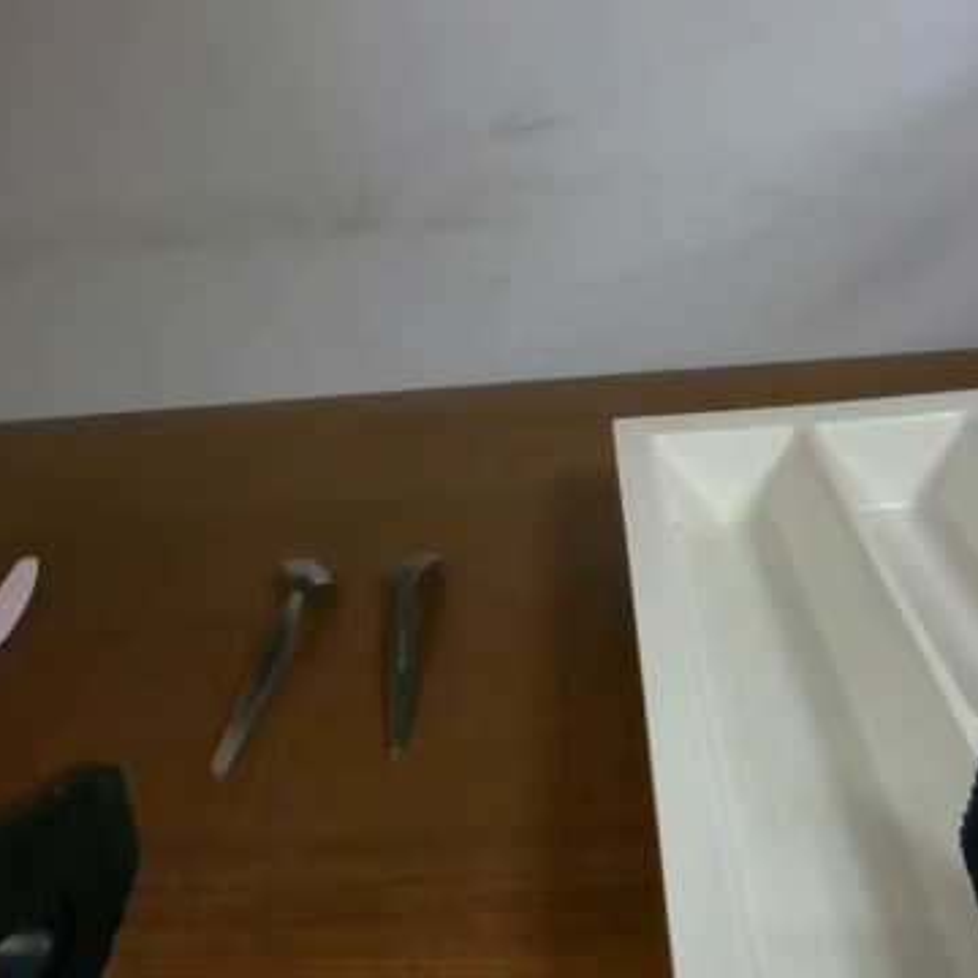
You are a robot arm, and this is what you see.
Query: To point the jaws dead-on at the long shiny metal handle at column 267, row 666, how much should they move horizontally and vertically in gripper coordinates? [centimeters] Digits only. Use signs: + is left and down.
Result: 12.3, 16.0
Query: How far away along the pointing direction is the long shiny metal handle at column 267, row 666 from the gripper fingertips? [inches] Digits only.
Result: 9.1
